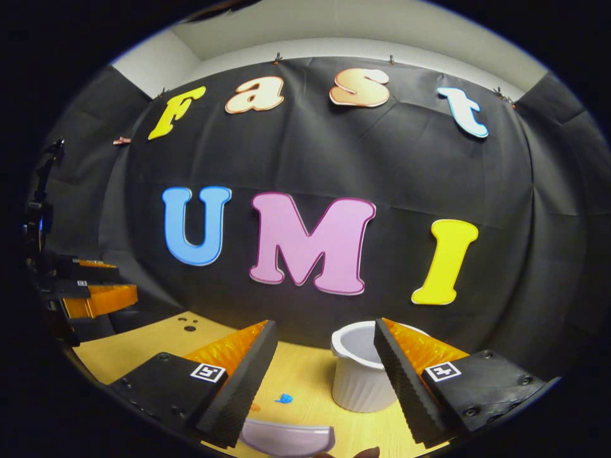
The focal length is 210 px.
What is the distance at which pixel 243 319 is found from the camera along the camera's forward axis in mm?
641

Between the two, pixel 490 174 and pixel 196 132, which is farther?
pixel 196 132

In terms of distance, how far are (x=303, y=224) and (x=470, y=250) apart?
1.548 feet

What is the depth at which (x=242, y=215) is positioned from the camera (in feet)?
1.936

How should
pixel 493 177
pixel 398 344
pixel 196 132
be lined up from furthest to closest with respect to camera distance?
pixel 196 132
pixel 493 177
pixel 398 344

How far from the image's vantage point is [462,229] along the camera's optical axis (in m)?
0.421

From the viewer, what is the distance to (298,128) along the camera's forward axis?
0.508 m

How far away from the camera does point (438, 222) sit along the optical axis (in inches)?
17.34

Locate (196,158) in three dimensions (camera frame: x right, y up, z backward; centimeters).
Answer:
(-39.7, 28.6, -62.1)

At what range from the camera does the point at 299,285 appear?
1.848 feet

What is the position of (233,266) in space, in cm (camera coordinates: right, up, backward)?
(-23.4, -13.3, -61.7)

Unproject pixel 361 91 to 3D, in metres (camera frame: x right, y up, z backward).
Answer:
(0.149, 0.457, -0.447)

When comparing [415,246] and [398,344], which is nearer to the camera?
[398,344]

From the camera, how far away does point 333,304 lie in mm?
543

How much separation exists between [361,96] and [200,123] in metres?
0.590

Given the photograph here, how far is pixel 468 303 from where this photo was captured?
0.418 metres

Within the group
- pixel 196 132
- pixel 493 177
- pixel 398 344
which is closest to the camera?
pixel 398 344

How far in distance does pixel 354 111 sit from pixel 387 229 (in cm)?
37.9

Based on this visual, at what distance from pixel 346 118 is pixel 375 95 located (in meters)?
0.129

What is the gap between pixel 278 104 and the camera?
1.712 ft

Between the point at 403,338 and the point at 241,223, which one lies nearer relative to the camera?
the point at 403,338

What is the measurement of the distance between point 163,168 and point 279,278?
0.609 meters

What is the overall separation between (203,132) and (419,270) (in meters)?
0.886
